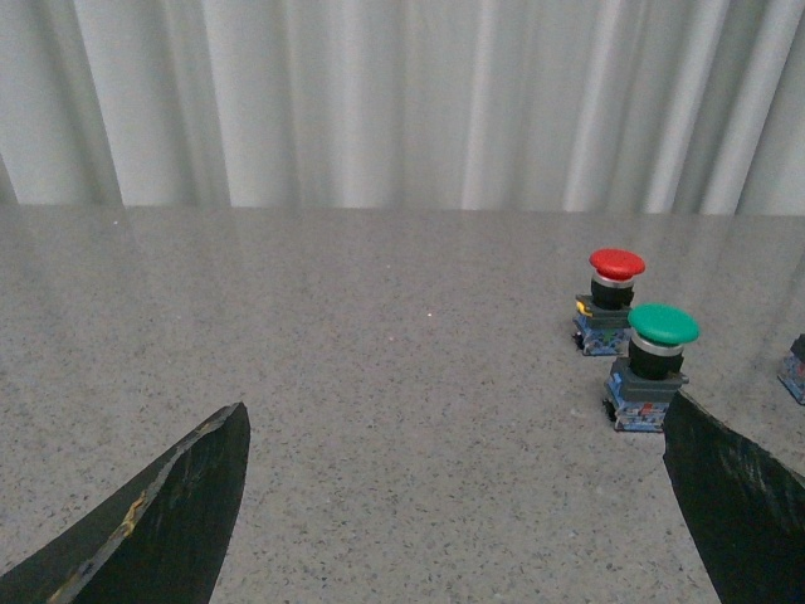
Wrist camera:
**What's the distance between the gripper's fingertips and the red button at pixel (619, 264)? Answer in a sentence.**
The red button at pixel (619, 264) sits 11.5 in from the gripper's fingertips.

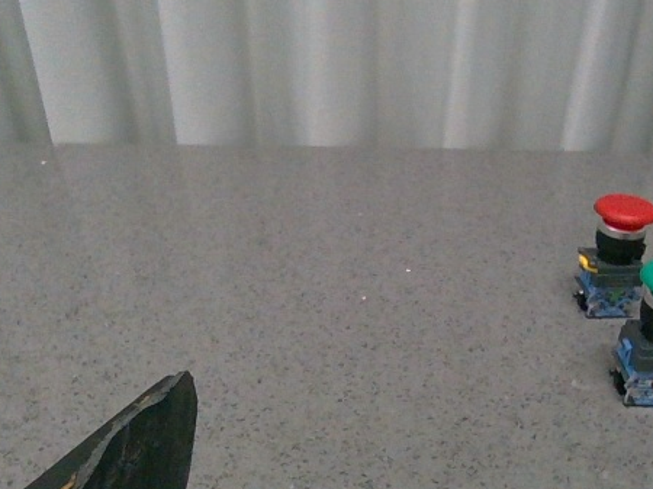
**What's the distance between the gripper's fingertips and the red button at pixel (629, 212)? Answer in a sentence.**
The red button at pixel (629, 212) sits 11.4 in from the gripper's fingertips.

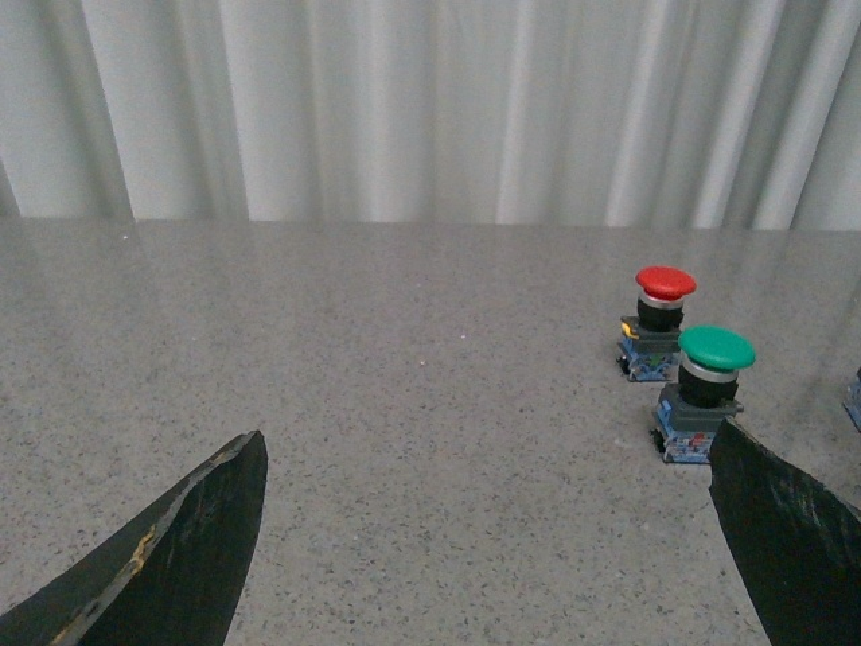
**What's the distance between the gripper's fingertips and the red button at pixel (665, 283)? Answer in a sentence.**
The red button at pixel (665, 283) sits 11.4 in from the gripper's fingertips.

